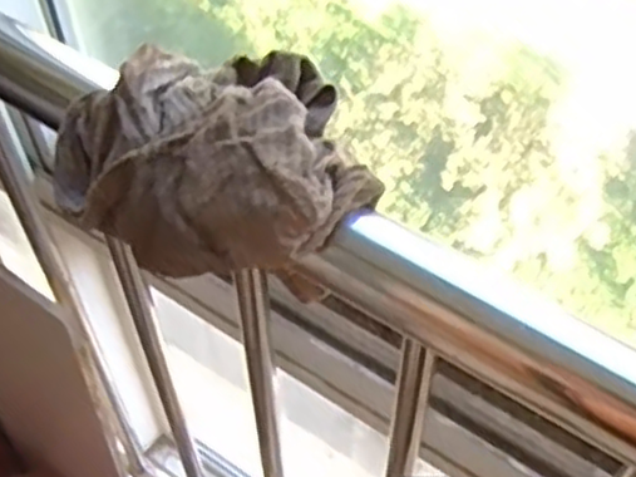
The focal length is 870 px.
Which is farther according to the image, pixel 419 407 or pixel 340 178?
pixel 419 407

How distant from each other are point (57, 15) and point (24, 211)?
0.578 feet

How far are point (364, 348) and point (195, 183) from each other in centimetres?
29.4

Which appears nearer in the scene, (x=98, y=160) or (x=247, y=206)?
(x=247, y=206)

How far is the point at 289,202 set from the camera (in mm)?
419

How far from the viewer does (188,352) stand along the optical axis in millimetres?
1309

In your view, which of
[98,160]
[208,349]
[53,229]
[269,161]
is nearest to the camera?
[269,161]

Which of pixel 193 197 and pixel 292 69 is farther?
pixel 292 69

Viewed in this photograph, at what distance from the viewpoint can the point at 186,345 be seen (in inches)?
51.61

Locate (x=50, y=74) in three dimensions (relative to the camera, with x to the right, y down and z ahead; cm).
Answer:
(-20.2, -12.4, 65.7)

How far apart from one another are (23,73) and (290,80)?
0.836ft

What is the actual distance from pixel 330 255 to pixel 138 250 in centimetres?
11.0

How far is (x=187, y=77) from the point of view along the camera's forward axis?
1.583 ft

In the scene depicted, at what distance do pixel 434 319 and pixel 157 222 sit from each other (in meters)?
0.15

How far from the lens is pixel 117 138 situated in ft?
1.61

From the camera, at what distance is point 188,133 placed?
18.16 inches

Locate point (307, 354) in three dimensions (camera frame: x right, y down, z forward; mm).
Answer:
(-8, 93, 695)

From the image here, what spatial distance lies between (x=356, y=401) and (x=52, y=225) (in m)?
0.35

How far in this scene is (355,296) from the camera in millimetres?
453

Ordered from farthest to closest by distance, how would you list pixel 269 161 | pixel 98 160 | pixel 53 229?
1. pixel 53 229
2. pixel 98 160
3. pixel 269 161

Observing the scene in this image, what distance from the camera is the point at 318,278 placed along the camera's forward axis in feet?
1.47

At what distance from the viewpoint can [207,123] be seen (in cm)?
45.9

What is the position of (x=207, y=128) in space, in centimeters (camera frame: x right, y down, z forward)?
(-5.8, -5.7, 45.6)
